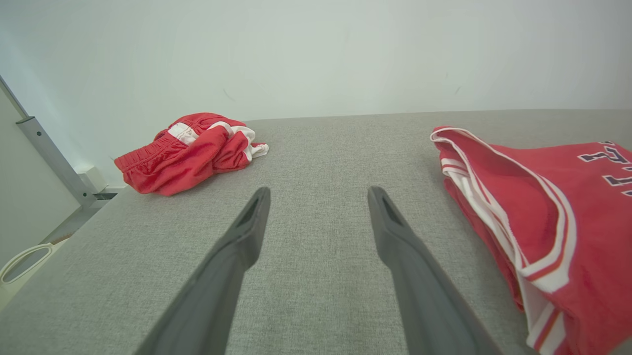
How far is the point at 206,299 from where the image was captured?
6.0 centimetres

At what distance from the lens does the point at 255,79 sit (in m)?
0.590

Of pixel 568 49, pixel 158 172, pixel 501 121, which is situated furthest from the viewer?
pixel 568 49

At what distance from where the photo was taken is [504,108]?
58.1 cm

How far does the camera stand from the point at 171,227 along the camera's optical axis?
0.249m

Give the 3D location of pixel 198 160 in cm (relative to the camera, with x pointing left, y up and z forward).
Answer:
(13.6, 3.3, 27.5)

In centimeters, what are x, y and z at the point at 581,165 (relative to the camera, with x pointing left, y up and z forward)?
(-25.3, 2.2, 21.8)

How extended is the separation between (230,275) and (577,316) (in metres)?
0.169

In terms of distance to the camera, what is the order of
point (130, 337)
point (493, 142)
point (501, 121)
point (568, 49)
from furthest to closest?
point (568, 49), point (501, 121), point (493, 142), point (130, 337)

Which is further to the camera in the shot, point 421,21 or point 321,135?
point 421,21

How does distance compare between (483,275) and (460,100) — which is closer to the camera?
(483,275)

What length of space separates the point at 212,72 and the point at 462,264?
0.652 m

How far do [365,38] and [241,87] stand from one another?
31.7 centimetres

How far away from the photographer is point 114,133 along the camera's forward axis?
70.3 centimetres

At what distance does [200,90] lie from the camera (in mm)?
618

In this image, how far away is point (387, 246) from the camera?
0.085m

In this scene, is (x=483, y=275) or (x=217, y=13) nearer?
(x=483, y=275)

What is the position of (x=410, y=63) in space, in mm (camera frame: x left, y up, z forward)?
(-214, 288, 546)

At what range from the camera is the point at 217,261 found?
71 mm

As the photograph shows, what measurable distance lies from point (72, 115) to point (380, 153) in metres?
0.905

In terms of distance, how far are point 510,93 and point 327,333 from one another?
2.265 feet

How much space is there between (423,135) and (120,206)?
16.46 inches

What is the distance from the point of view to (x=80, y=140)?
724mm
